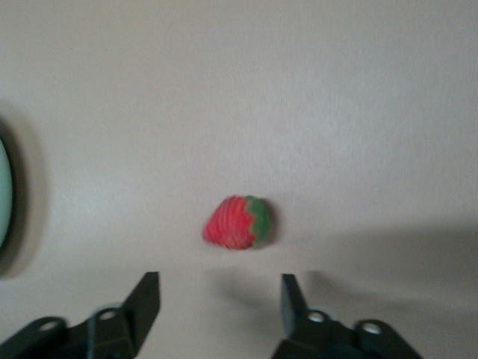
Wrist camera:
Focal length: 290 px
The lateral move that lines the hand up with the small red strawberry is 0.4 inches right.
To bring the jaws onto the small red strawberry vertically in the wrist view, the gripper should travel 1.3 inches up.
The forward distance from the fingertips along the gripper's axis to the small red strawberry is 0.5 inches.
